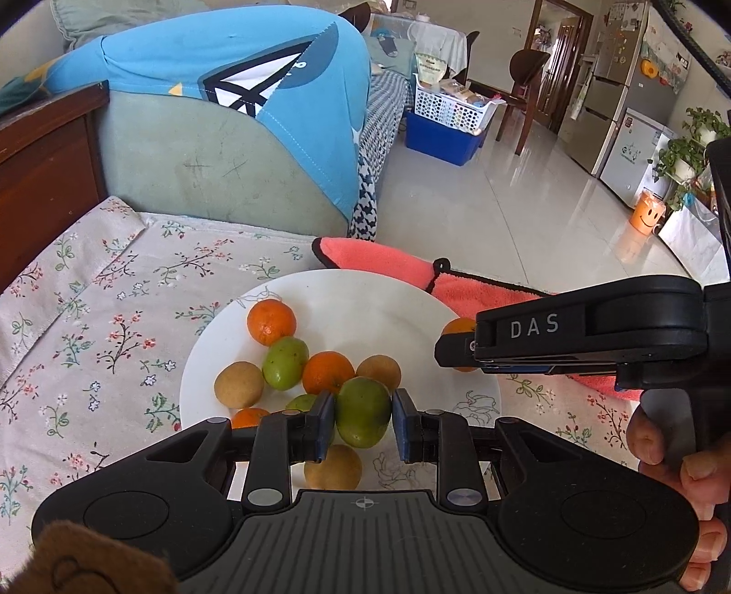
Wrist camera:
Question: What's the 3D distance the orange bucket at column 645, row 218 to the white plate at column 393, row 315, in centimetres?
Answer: Around 227.2 cm.

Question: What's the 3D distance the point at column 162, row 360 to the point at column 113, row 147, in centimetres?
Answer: Around 28.7 cm.

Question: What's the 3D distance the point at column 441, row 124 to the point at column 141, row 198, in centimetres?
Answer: Around 151.3 cm.

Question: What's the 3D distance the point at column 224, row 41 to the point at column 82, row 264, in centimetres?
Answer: Around 25.4 cm.

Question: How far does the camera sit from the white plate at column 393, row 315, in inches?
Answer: Close to 10.3 in.

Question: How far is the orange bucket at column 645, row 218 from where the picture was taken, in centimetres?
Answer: Looks like 156.5 cm.

